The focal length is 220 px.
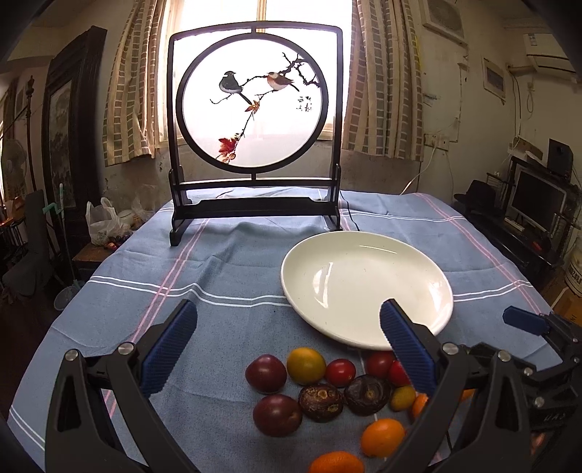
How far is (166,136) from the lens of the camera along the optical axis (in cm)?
106.1

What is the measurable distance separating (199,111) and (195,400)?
458mm

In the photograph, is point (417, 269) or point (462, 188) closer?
point (417, 269)

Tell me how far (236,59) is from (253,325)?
45.9 centimetres

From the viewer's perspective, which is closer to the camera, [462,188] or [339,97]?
[339,97]

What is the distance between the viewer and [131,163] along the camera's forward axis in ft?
3.50

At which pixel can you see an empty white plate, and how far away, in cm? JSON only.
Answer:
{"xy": [367, 287], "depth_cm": 31.4}

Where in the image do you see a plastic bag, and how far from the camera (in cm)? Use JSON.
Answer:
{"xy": [104, 226], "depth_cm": 86.0}

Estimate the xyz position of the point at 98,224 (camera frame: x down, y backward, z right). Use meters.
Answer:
(-0.078, -0.837, -0.973)

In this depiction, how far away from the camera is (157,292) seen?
0.961 feet

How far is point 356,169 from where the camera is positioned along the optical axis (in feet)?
3.70

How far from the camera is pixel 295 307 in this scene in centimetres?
24.1

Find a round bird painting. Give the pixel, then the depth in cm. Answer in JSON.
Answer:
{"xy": [255, 116], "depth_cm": 38.6}

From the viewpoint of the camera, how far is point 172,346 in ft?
0.26

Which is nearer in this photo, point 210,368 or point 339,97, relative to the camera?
point 210,368

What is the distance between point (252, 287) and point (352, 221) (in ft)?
1.03

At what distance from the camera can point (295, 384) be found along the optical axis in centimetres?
19.2

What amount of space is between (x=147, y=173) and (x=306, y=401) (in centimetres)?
136.9

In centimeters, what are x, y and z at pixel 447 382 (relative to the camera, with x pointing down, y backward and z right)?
(4.6, -4.6, 5.1)

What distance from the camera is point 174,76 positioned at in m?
0.32
